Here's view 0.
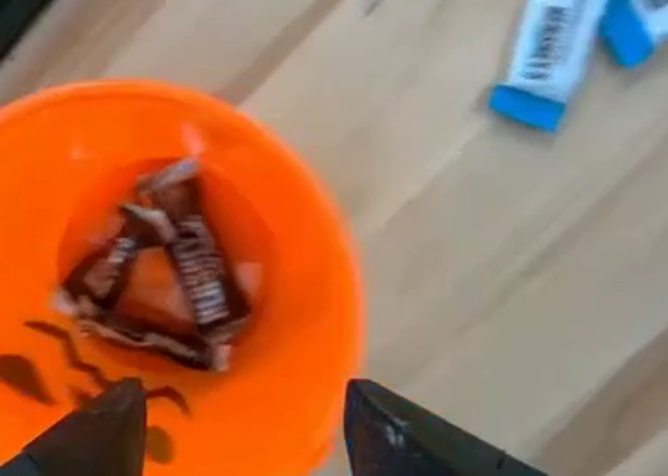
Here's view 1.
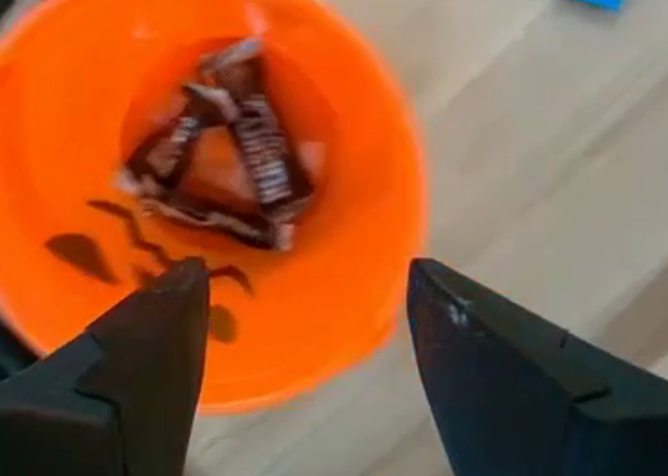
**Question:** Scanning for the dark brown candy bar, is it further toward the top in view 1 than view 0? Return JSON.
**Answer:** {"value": "yes"}

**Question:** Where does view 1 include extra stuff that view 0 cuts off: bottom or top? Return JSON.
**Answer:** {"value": "bottom"}

